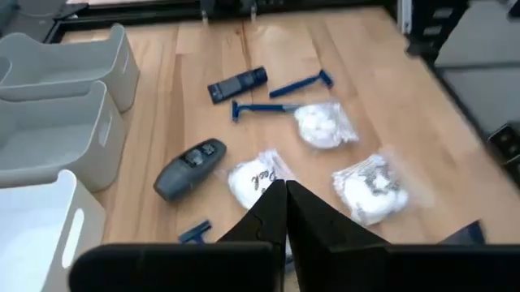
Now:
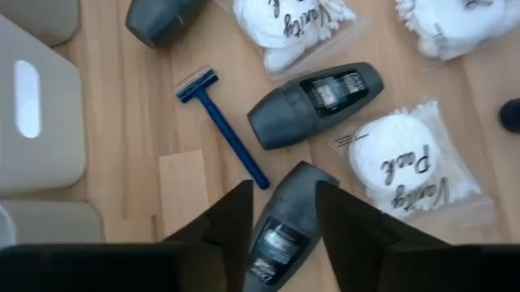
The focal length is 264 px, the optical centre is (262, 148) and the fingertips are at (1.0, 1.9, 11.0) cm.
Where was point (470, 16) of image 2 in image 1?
[377, 199]
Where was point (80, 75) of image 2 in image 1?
[106, 212]
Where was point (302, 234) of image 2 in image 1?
out of view
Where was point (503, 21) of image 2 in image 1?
[397, 203]
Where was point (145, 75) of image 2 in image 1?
[156, 221]
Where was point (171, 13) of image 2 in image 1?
[184, 180]
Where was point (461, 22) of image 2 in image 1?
[372, 202]
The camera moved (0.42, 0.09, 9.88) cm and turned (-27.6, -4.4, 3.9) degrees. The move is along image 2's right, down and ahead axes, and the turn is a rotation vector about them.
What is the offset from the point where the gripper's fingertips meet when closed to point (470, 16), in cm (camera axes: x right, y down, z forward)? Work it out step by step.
Same point in image 1: (377, 199)
Lens distortion: small
Corrected for the turn = (377, 199) rotated by (27.6, 4.4, -3.9) degrees = (405, 59)
Shift in x = 405 − 470 = -65 px
Pixels from centre = 405 − 262 = 143 px
Depth = (focal length × move right − pixels from centre × move ahead) / shift = (264 × 0.42 − 143 × 9.88) / (-65) = (110.88 − 1412.84) / (-65) = -1301.96 / (-65) = 20.0 cm
Right of the camera ≈ 16.0 cm
Down from the camera ≈ -10.1 cm
From the fingertips = (right, down, depth) − fingertips = (16.0, -10.1, 20.0) − (1.0, 1.9, 11.0) = (15.0, -12.0, 9.0) cm
Between the fingers? no
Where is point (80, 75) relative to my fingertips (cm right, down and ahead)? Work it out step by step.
Same point in image 1: (106, 212)
Lens distortion: small
Corrected for the turn = (106, 212) rotated by (27.6, 4.4, -3.9) degrees = (134, 92)
Shift in x = 134 − 80 = 54 px
Pixels from centre = 134 − 262 = -128 px
Depth = (focal length × move right − pixels from centre × move ahead) / shift = (264 × 0.42 − (-128) × 9.88) / 54 = (110.88 − (-1264.64)) / 54 = 1375.52 / 54 = 25.5 cm
Right of the camera ≈ -17.9 cm
Down from the camera ≈ -7.2 cm
From the fingertips = (right, down, depth) − fingertips = (-17.9, -7.2, 25.5) − (1.0, 1.9, 11.0) = (-18.9, -9.1, 14.5) cm
Between the fingers? no
